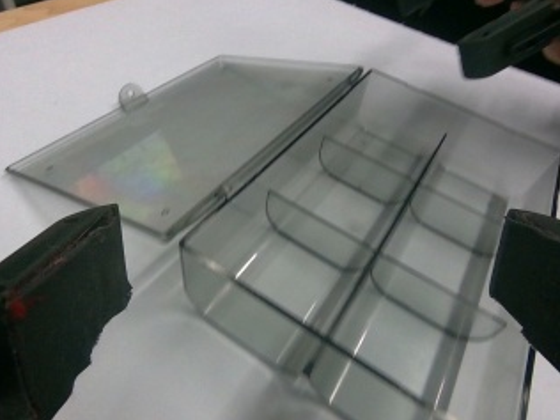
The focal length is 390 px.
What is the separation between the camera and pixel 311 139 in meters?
0.210

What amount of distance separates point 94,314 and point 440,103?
23.1cm

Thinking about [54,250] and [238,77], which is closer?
[54,250]

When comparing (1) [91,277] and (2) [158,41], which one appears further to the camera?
(2) [158,41]

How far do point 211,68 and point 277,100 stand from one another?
6.5 cm

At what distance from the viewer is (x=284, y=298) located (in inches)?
7.15

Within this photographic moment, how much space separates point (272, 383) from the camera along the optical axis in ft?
0.512

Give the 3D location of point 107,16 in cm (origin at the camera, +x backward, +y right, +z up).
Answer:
(-34.4, -15.7, 17.6)

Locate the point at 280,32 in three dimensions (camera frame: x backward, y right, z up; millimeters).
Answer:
(-372, 1, 172)

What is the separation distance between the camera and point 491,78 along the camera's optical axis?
1.220 ft

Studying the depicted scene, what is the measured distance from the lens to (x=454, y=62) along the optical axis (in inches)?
15.09

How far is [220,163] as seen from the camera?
0.777 feet

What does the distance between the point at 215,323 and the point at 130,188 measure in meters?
0.094

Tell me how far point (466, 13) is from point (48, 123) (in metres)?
0.449

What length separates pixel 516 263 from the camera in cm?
8.4

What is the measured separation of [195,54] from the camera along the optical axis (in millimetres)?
322

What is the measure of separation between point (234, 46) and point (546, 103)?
291mm

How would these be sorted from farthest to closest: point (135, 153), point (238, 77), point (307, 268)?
point (238, 77), point (135, 153), point (307, 268)

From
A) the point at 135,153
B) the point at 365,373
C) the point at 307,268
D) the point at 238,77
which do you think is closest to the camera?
the point at 365,373

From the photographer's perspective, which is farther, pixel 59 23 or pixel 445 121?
pixel 59 23

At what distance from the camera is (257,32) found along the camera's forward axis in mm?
365

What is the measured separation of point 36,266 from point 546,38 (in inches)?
8.55

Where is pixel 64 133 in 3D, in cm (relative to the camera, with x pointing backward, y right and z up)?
(-23.5, -13.4, 4.7)
